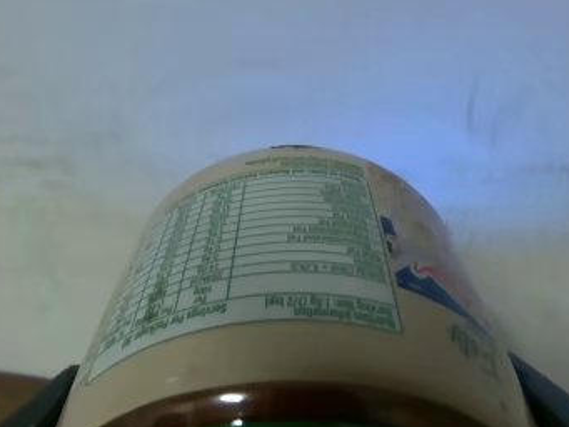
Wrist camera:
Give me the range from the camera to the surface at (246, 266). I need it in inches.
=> 2.9 in.
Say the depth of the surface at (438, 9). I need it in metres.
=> 0.150 m.
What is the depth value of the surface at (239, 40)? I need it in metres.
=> 0.168 m.
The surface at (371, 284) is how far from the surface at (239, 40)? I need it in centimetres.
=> 11.9 cm.
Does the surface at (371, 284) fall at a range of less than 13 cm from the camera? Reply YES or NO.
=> YES.
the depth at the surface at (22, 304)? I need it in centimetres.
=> 26.9 cm.
